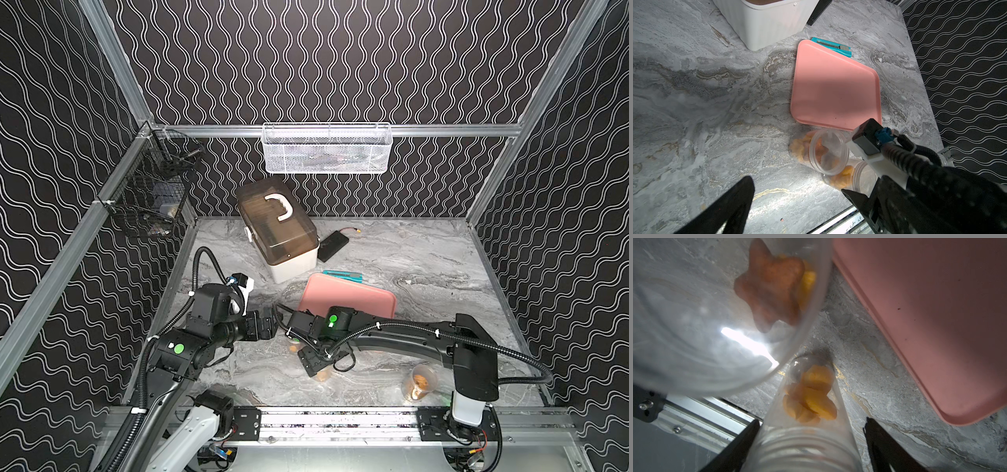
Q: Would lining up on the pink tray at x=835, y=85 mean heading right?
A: Yep.
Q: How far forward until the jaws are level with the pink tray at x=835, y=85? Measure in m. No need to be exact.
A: 0.31 metres.
